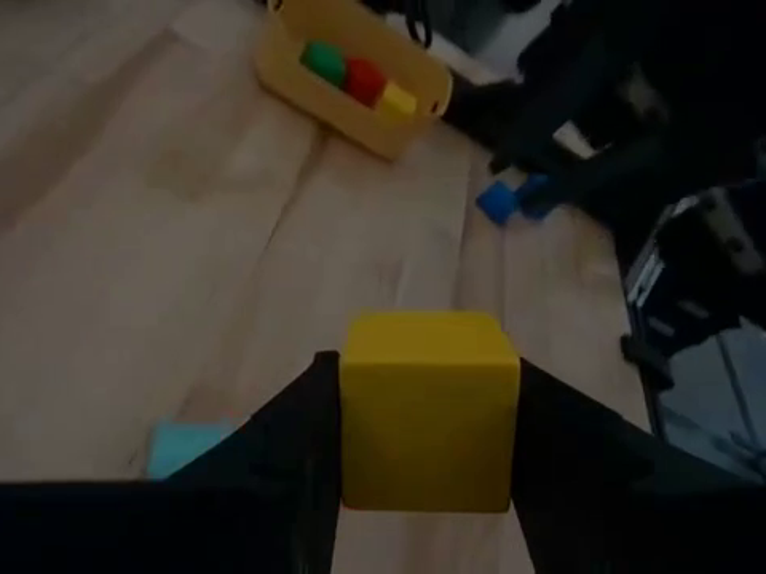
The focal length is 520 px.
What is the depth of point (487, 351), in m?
0.087
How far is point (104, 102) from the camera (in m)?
0.315
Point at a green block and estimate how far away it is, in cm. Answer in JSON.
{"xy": [321, 58], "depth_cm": 40.5}
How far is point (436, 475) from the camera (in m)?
0.087
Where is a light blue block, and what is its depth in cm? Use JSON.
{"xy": [184, 439], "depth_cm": 21.4}
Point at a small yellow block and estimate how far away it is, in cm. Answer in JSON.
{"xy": [396, 102], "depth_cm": 42.5}
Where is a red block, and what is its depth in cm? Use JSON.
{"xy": [364, 78], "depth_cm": 42.5}
